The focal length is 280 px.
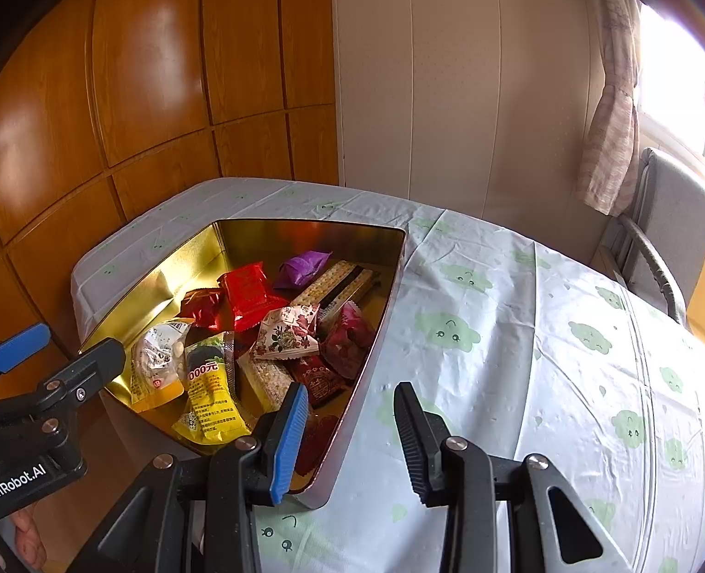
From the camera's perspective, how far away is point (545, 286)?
1.008 feet

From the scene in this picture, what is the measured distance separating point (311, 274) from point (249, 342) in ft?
0.310

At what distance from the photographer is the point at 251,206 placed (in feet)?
1.723

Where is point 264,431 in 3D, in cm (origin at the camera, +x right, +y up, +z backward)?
(-2.9, -4.7, -8.0)

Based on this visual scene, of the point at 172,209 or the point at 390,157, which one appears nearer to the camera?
the point at 172,209

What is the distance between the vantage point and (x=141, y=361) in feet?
0.574

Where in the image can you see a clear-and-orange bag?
(156, 360)

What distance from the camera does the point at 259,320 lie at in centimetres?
25.4

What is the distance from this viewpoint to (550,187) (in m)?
0.964

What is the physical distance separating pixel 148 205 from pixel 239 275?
65.5 centimetres

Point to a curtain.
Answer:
[609,130]

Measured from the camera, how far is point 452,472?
2.55 inches

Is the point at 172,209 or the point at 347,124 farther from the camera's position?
the point at 347,124

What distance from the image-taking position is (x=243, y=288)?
11.17 inches

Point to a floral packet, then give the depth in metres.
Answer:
[287, 332], 0.199 metres

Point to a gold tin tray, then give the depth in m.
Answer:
(204,250), 0.357 m

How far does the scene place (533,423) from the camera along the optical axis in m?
0.172

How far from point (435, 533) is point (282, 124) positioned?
129.2 centimetres

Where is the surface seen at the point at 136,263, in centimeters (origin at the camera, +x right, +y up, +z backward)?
(-37.6, 5.0, -39.0)

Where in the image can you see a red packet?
[248, 289]

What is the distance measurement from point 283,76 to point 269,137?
290mm

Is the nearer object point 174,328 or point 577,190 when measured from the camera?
point 174,328

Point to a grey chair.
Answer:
(664, 231)
